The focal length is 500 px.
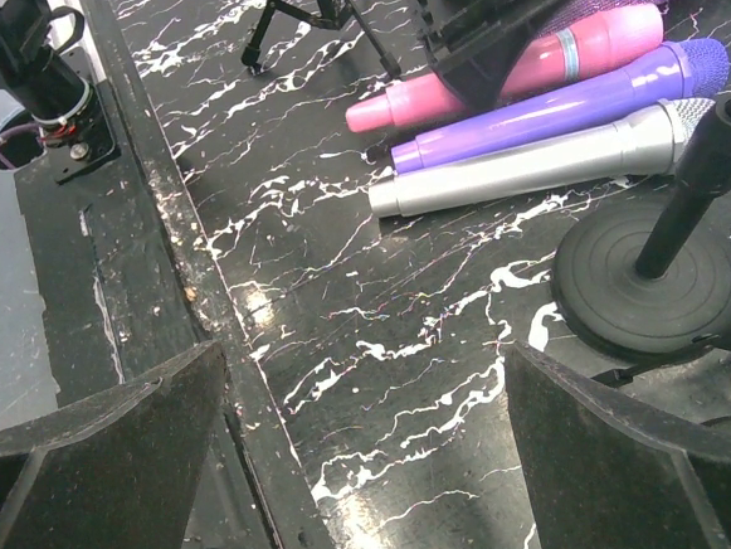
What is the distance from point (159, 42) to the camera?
0.556 m

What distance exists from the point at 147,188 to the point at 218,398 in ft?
1.235

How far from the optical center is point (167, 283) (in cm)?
40.7

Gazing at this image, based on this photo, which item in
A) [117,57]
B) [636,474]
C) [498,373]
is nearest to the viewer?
[636,474]

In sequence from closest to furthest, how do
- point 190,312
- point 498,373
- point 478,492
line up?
1. point 478,492
2. point 498,373
3. point 190,312

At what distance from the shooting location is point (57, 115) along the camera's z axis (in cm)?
50.0

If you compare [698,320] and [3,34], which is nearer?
[698,320]

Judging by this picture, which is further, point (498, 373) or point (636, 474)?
point (498, 373)

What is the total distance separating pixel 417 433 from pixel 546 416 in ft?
0.667

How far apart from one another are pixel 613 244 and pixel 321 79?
30.1 centimetres

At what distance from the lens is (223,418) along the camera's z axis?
0.343 m

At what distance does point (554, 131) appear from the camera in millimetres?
353

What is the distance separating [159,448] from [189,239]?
13.64 inches

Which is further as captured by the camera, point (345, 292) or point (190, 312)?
point (190, 312)

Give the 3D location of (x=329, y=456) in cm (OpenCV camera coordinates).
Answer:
(-2.3, 11.6, 31.0)

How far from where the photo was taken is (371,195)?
36.4cm

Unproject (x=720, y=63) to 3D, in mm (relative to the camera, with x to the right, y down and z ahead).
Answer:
(236, -140, 328)

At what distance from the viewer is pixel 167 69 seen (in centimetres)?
53.0

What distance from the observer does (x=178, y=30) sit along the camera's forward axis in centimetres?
55.7

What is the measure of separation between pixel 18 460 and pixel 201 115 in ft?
1.547

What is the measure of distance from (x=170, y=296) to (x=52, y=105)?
257 mm

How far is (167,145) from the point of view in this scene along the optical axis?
18.92 inches

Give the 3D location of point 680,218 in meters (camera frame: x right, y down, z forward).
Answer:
(0.155, -0.028, 0.242)
